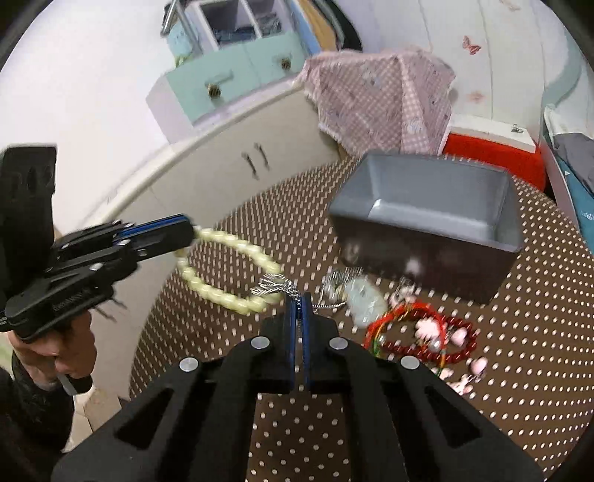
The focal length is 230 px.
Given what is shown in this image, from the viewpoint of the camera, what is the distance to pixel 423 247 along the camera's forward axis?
13.9 cm

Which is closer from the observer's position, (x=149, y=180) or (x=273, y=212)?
(x=273, y=212)

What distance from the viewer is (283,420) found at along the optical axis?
13.4 centimetres

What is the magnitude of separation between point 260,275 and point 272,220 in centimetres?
8.9

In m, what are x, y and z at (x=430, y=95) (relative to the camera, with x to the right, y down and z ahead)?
(0.653, -0.715, 0.799)

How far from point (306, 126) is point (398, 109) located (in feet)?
1.399

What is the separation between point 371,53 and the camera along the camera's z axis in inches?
31.60

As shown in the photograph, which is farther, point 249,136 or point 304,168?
point 304,168

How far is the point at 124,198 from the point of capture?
0.548m

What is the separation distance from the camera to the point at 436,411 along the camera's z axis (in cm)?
4.7

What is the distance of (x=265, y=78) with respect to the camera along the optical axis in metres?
0.825

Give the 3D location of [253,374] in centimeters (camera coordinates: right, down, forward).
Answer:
(-1.4, 4.4, 6.6)

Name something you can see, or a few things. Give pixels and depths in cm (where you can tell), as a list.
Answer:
- whitish pendant [366, 297]: 18.2 cm
- grey open box [431, 219]: 20.9 cm
- pale cream bead bracelet [230, 271]
- brown polka-dot table [520, 371]
- red bead bracelet [453, 334]
- silver chain [277, 286]

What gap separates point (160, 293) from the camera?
0.278 meters

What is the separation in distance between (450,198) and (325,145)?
1.012 metres

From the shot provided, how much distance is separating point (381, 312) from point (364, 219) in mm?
75

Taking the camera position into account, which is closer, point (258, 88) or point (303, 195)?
point (303, 195)

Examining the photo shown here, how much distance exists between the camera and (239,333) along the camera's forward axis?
0.201 metres
